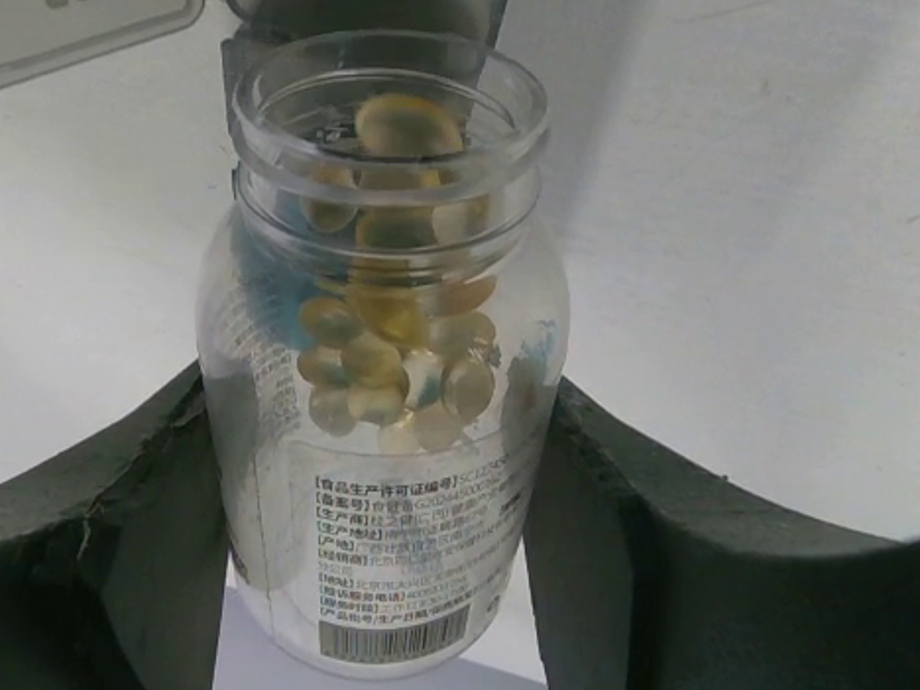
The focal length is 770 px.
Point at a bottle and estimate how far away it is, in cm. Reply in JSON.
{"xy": [382, 311], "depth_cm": 8.9}
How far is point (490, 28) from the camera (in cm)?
12.2
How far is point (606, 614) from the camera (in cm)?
8.1
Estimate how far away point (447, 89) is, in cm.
10.1
